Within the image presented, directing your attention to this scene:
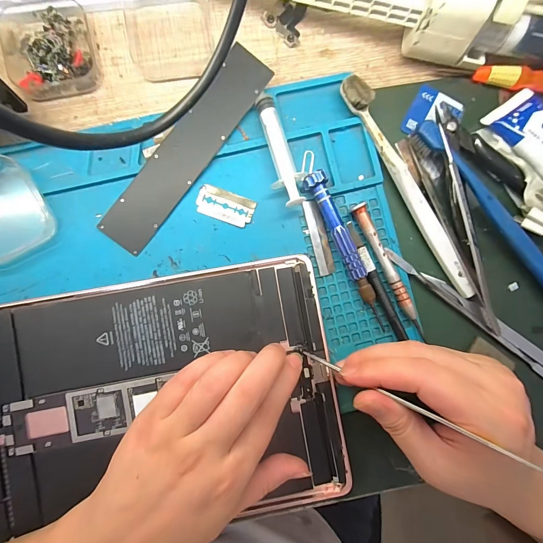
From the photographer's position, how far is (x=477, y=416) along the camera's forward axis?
0.15 meters

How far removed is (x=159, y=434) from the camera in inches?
6.73

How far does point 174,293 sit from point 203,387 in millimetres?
78

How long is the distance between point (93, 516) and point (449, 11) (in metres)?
0.38

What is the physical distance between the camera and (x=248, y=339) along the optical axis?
0.22m

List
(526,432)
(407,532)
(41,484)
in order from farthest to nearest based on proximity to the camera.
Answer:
(407,532) → (41,484) → (526,432)

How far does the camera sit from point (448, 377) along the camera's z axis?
163 mm

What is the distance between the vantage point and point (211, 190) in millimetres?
232

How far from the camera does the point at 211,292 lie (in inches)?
8.74

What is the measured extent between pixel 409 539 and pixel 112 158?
4.438ft

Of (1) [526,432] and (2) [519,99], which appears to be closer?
(1) [526,432]

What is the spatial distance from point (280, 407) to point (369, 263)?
12.0 cm

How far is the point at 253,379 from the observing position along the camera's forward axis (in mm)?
176

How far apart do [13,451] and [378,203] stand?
31.8cm

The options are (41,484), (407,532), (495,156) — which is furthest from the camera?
(407,532)

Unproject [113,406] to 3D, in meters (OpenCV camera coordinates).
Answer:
(-0.113, 0.096, 0.209)

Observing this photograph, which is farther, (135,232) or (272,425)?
(135,232)

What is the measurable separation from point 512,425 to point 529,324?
0.422ft

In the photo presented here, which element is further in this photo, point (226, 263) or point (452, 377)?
point (226, 263)

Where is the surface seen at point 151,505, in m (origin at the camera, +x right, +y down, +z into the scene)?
(-0.065, 0.128, 0.157)

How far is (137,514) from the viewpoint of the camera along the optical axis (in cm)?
15.5

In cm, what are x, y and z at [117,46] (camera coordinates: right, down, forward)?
(-12.0, -17.4, 24.3)

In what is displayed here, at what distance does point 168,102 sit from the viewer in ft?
0.79
